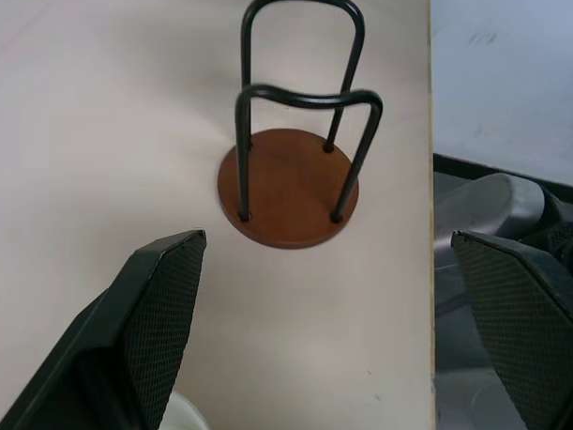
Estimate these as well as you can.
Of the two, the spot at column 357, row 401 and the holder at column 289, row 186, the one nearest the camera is the spot at column 357, row 401.
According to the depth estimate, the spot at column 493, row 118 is 90.8 cm from the camera.
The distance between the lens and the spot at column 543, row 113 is 85.4 cm.
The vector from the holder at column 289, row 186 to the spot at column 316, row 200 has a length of 2.3 cm.
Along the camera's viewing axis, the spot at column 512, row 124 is 90.2 cm out.
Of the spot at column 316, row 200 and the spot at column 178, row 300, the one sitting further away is the spot at column 316, row 200.
